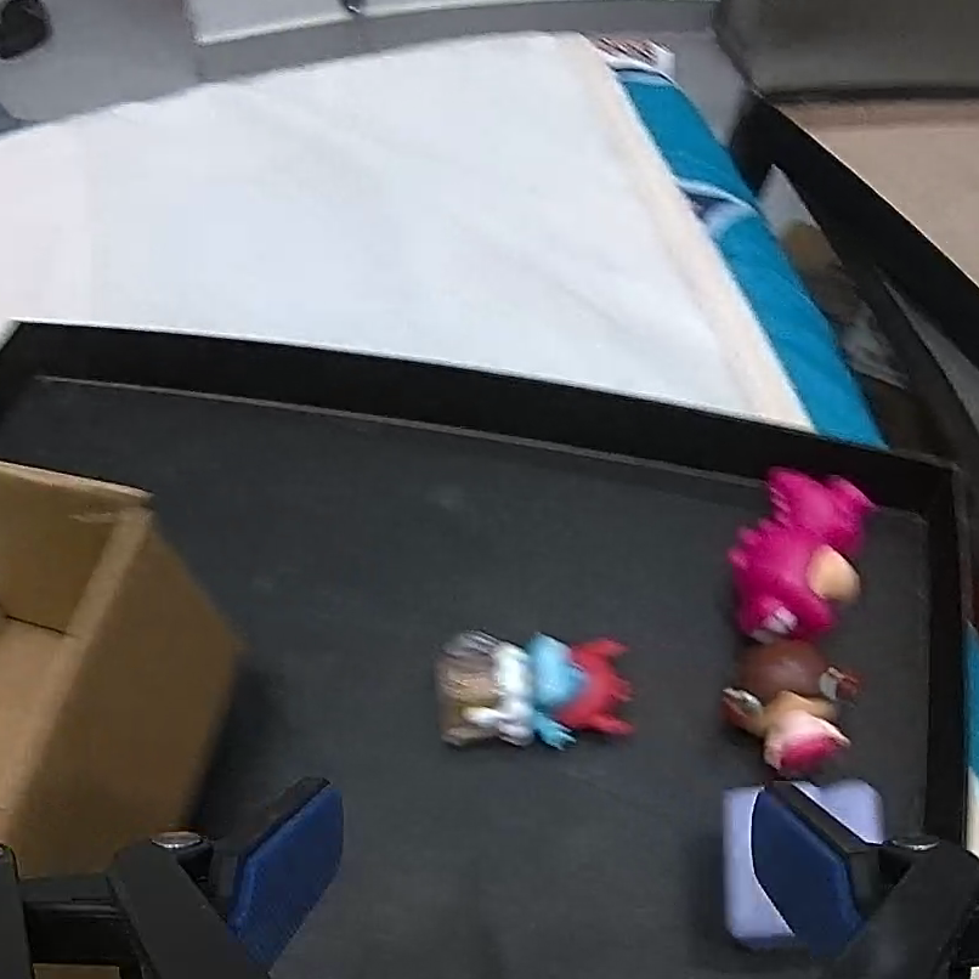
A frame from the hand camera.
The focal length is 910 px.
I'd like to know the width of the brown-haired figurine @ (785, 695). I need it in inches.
Roughly 1.7 inches

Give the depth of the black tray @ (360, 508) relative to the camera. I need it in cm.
Roughly 33.8 centimetres

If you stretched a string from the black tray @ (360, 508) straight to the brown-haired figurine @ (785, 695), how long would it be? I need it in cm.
Roughly 17.0 centimetres

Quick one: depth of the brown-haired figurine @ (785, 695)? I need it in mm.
Roughly 278 millimetres

